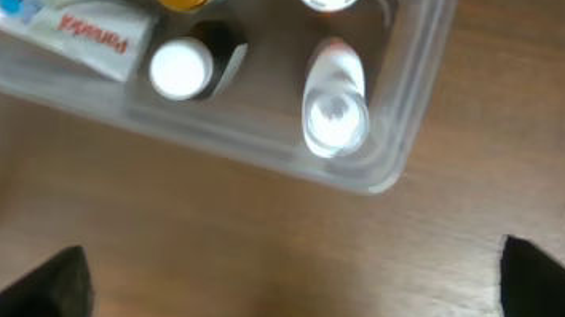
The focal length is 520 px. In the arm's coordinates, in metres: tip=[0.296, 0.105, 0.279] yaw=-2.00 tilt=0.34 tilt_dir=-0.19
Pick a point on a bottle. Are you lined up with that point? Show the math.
Bottle: at (334, 113)
Going straight down, the gripper lands at: (302, 128)
Gap right in the picture ≈ 0.015 m
Gap up in the picture ≈ 0.008 m
Picture right, in the arm's axes = (cos(yaw), sin(yaw)) = (cos(-2.00), sin(-2.00)) = (-0.416, -0.909)
Picture up, in the arm's axes = (-sin(yaw), cos(yaw)) = (0.909, -0.416)
Move = gap right × picture right + gap up × picture up = 0.015 × (-0.416, -0.909) + 0.008 × (0.909, -0.416) = (0.001, -0.017) m
Goal = tip + move = (0.296, 0.105) + (0.001, -0.017) = (0.297, 0.088) m
Length of the move = √(0.001² + (-0.017)²) = 0.017 m
Lined up (within 0.02 m)? 0.017 < 0.02, so yes
